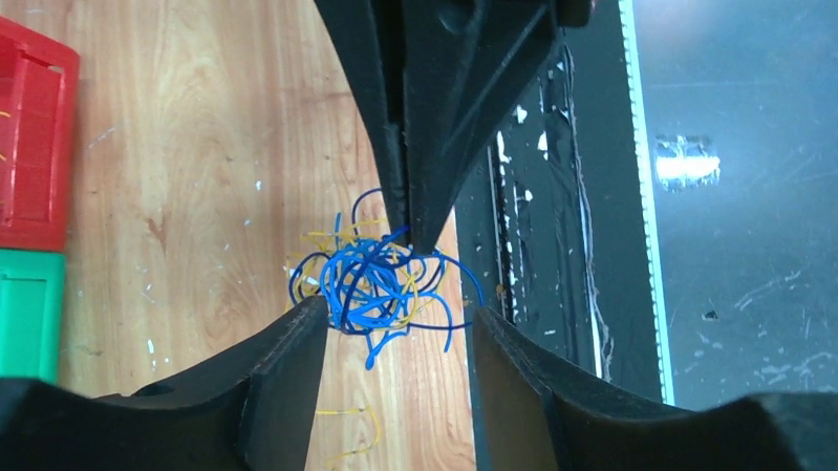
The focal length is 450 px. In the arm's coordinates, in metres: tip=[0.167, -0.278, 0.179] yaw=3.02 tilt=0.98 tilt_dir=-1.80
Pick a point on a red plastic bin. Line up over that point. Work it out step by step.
Red plastic bin: at (12, 67)
Going straight down, the gripper lands at: (364, 305)
Offset right in the picture ≈ -0.215 m
Offset up in the picture ≈ 0.137 m
Picture right, in the arm's axes = (cos(yaw), sin(yaw)) = (cos(3.02), sin(3.02)) = (-0.993, 0.121)
Picture up, in the arm's axes = (-sin(yaw), cos(yaw)) = (-0.121, -0.993)
Move = offset right * picture right + offset up * picture up = -0.215 * (-0.993, 0.121) + 0.137 * (-0.121, -0.993) = (0.197, -0.162) m
New position = tip + move = (0.167, -0.278) + (0.197, -0.162) = (0.364, -0.440) m
Length of the move = sqrt(0.197^2 + (-0.162)^2) = 0.255 m
Lined up already (within 0.02 m)? 0.255 >= 0.02, so no
